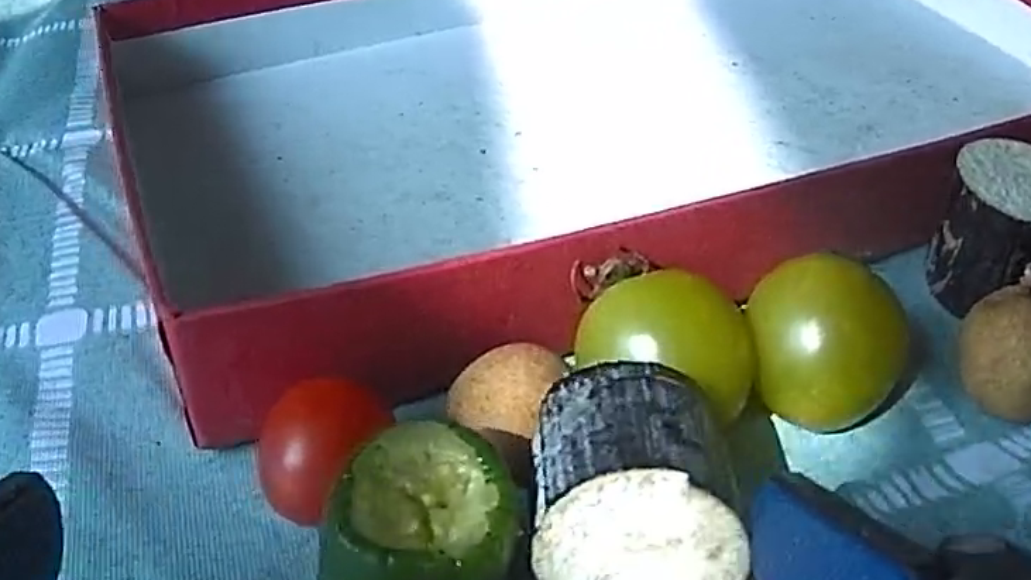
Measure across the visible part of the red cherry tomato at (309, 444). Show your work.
Actual size ≈ 2.6 cm
Endpoints: (268, 501), (355, 383)
Apparent size = √((355 - 268)² + (501 - 383)²) = 147 px
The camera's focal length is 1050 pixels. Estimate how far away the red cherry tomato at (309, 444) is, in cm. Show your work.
Distance = focal length × actual size / apparent size = 1050 × 2.6 / 147 = 18.6 cm
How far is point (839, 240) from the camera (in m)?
0.231
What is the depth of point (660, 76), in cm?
33.5
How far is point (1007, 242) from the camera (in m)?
0.207
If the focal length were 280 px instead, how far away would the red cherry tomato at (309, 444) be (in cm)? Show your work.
Distance = focal length × actual size / apparent size = 280 × 2.6 / 147 = 5.0 cm
